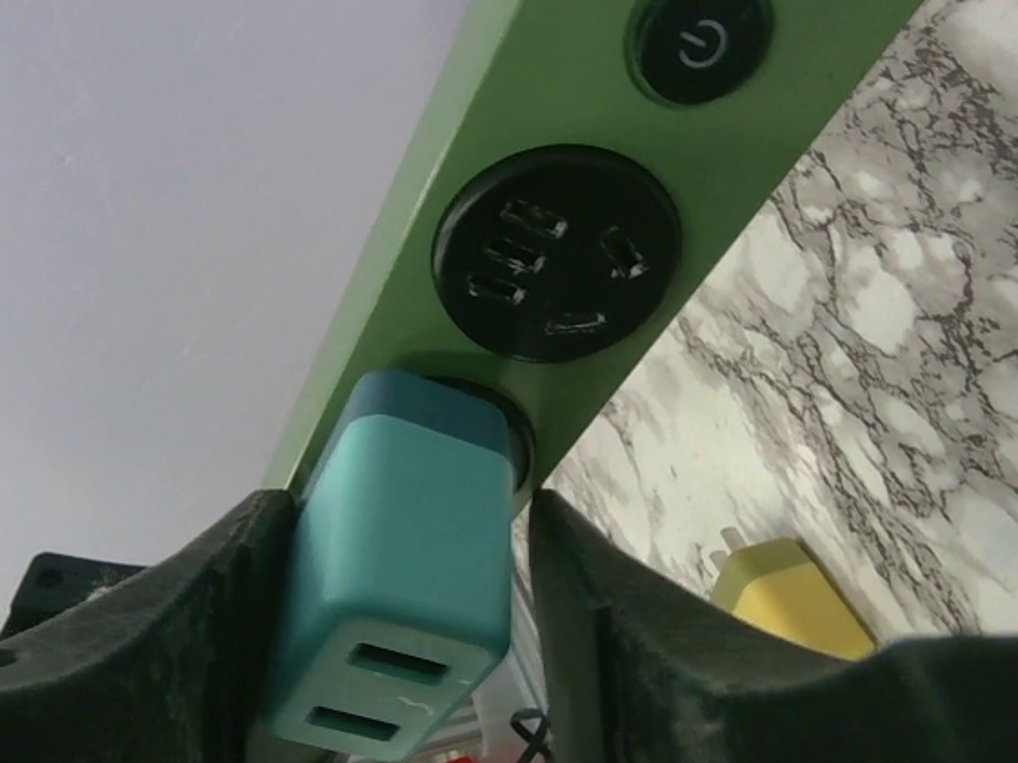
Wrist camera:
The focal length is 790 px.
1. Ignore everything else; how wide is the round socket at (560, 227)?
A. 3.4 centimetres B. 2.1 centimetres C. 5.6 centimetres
A. 3.4 centimetres
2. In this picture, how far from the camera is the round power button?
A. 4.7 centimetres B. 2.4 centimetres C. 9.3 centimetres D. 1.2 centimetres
C. 9.3 centimetres
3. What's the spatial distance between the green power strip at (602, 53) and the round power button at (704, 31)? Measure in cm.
1.2 centimetres
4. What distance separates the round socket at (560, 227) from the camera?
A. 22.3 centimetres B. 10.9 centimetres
B. 10.9 centimetres
